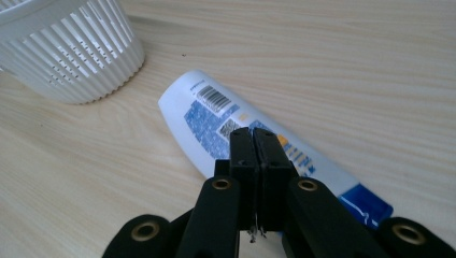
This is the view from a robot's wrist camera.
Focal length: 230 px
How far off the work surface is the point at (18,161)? ~0.0 cm.
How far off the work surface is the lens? ~16.4 cm.
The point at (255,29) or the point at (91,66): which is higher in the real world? The point at (91,66).
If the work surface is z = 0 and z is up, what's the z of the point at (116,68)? ~2.5 cm.
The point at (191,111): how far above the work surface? ~3.1 cm.
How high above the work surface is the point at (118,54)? ~3.5 cm.
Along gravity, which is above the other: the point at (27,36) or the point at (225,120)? The point at (27,36).
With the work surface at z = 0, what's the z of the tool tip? ~6.5 cm.
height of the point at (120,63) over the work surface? ~2.6 cm.
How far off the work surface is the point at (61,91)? ~2.7 cm.
